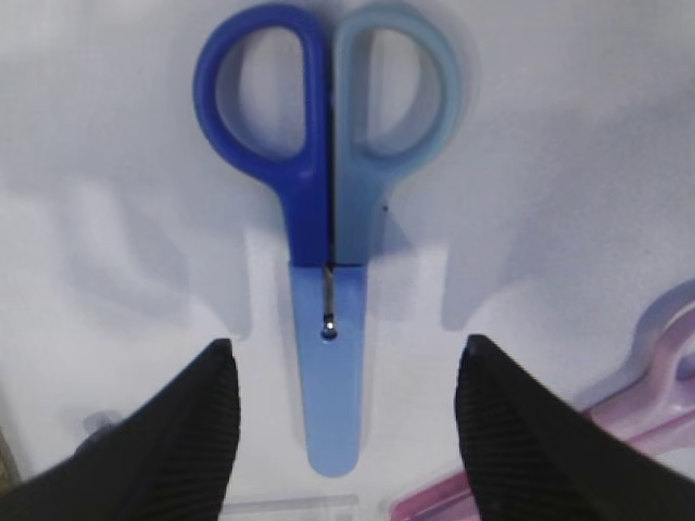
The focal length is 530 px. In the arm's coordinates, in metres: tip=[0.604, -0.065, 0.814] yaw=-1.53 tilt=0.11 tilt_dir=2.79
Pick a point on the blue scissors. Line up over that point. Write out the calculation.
Blue scissors: at (331, 271)
Spot straight below the gripper: (345, 326)
Gap right in the image ≈ -0.003 m
Gap up in the image ≈ 0.015 m
Image right, in the arm's axes = (cos(yaw), sin(yaw)) = (cos(-1.53), sin(-1.53)) = (0.041, -0.999)
Image up, in the arm's axes = (-sin(yaw), cos(yaw)) = (0.999, 0.041)
Move = gap right · image right + gap up · image up = -0.003 · (0.041, -0.999) + 0.015 · (0.999, 0.041) = (0.015, 0.004) m
New position = tip + move = (0.604, -0.065) + (0.015, 0.004) = (0.619, -0.061) m
Distance to move = √(0.015² + 0.004²) = 0.016 m
Already lined up (within 0.02 m)? 0.016 < 0.02, so yes
